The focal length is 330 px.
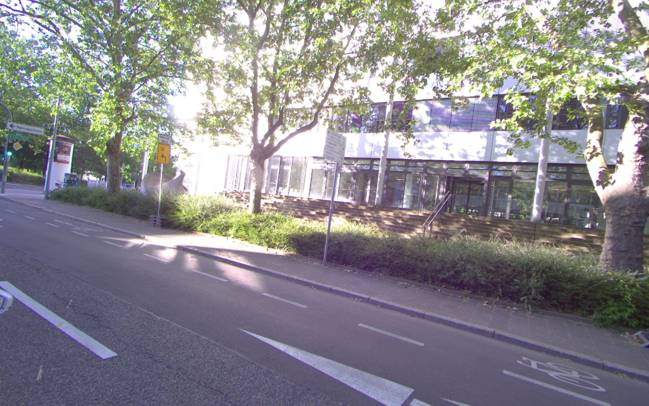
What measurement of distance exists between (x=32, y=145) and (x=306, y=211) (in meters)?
49.6

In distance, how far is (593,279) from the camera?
640 cm

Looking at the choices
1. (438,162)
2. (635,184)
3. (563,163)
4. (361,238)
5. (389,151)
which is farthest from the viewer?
(389,151)

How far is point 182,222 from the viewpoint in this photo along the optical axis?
12.5 m

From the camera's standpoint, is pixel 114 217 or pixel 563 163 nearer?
pixel 114 217

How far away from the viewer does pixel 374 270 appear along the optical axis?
29.0 feet

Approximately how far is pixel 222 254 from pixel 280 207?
34.5ft

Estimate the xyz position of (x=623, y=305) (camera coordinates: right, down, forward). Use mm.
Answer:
(5453, 1641, 6120)

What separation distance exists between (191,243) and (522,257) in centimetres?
894

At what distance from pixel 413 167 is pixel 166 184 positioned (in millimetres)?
15065

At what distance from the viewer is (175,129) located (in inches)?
883

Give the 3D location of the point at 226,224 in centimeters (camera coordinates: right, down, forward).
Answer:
(-348, 43, 1170)

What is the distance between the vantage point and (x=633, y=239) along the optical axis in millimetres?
6550

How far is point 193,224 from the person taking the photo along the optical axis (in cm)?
1250

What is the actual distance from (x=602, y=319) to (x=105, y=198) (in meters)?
19.3

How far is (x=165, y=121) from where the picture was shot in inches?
742

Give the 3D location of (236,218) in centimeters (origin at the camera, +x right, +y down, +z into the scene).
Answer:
(-326, 23, 1216)

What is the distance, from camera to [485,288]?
24.3 feet

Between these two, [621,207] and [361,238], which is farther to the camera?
[361,238]

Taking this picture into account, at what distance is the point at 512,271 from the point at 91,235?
11291 millimetres

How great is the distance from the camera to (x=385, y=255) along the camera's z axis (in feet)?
28.7

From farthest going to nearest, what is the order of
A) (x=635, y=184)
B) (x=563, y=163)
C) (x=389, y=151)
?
1. (x=389, y=151)
2. (x=563, y=163)
3. (x=635, y=184)

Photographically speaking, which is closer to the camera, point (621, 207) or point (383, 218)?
point (621, 207)
